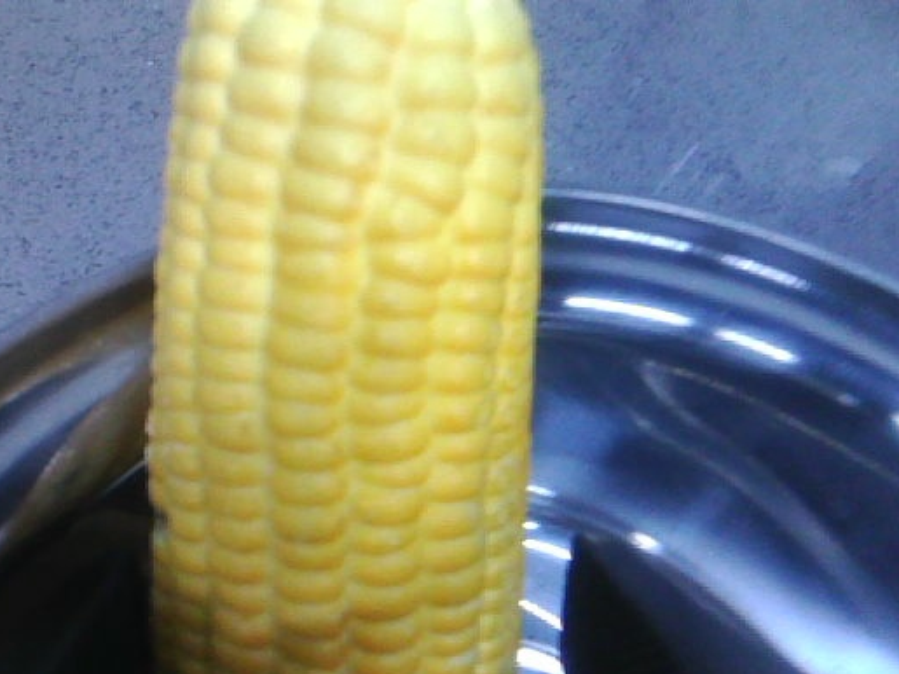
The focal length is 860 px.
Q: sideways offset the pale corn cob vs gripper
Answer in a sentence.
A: Laterally, the pale corn cob lies away from the gripper tips by 0.1 cm left.
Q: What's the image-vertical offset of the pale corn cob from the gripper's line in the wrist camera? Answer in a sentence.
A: The up/down move of the end effector in its own frame that lines it up with the pale corn cob is 5.2 cm up.
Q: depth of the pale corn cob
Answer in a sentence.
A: Seen from the camera, the pale corn cob lies at a depth of 8.4 cm.
